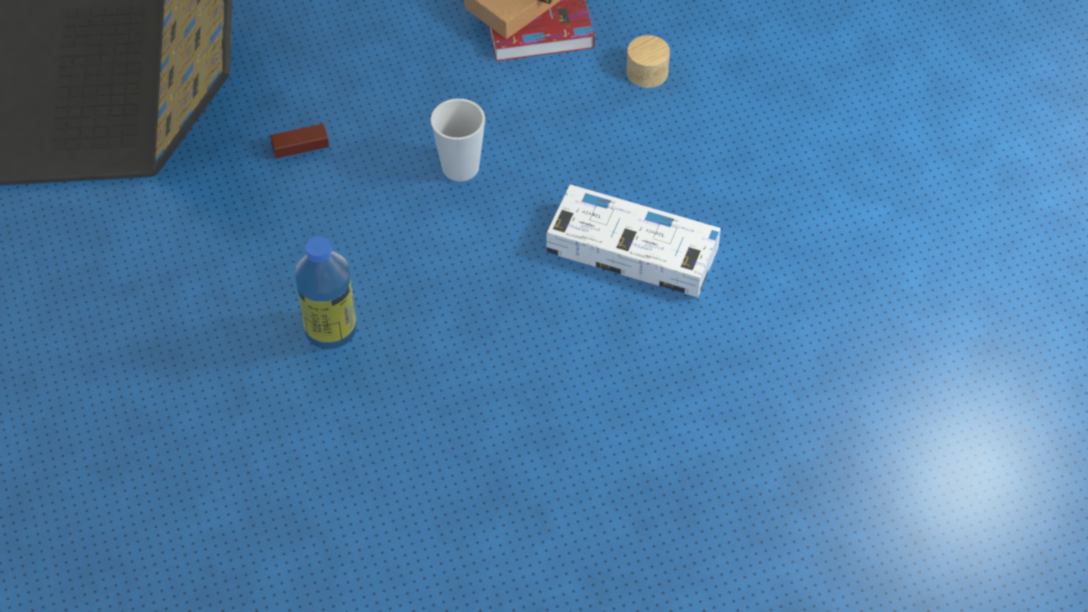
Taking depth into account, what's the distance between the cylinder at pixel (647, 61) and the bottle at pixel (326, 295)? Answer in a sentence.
The estimated distance from the bottle at pixel (326, 295) to the cylinder at pixel (647, 61) is 0.60 metres.
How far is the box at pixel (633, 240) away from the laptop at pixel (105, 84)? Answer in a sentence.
Going straight from the box at pixel (633, 240) to the laptop at pixel (105, 84) covers 0.77 metres.
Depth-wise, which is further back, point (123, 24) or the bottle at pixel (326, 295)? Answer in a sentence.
Out of point (123, 24) and the bottle at pixel (326, 295), the one further from the camera is point (123, 24).
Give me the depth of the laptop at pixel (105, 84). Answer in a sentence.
By my estimate, the laptop at pixel (105, 84) is 2.67 metres from the camera.
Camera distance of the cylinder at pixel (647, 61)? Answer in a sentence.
The camera is separated from the cylinder at pixel (647, 61) by 2.65 metres.
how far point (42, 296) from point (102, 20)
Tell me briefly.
distance from point (42, 296) to point (102, 20) is roughly 0.47 metres
